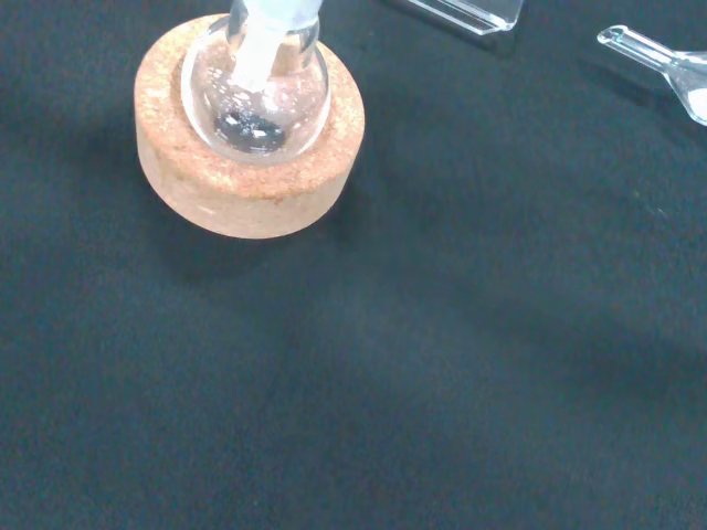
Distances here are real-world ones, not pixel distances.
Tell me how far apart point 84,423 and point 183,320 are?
4.3 cm

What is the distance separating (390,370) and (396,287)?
0.106ft

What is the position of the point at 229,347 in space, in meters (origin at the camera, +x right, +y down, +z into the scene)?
(-0.042, 0.027, 0.223)

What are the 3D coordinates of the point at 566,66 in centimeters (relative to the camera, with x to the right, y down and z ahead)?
(10.0, -9.6, 32.6)

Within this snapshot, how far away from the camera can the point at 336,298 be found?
0.241 meters

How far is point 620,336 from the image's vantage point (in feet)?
0.877

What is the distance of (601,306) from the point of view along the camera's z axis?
271mm

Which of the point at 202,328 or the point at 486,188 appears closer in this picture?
the point at 202,328

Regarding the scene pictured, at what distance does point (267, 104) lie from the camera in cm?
21.7

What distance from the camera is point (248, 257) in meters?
0.238

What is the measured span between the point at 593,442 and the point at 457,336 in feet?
0.200

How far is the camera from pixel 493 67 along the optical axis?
0.312m

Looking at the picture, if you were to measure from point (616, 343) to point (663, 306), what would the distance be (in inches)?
1.24

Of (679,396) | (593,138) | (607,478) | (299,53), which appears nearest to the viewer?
(299,53)

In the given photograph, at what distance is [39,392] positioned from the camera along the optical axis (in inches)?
7.92

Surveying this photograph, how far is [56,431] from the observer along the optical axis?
19.8 centimetres

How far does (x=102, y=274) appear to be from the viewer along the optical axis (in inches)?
8.72

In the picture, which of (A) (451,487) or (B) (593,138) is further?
(B) (593,138)

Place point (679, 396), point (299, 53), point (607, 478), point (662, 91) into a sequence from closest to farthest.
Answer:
point (299, 53) < point (607, 478) < point (679, 396) < point (662, 91)

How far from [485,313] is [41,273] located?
0.155 meters

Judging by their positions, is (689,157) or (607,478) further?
(689,157)

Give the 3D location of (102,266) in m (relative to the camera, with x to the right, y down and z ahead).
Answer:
(-0.083, 0.000, 0.223)

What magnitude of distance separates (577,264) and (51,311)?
19.7 cm
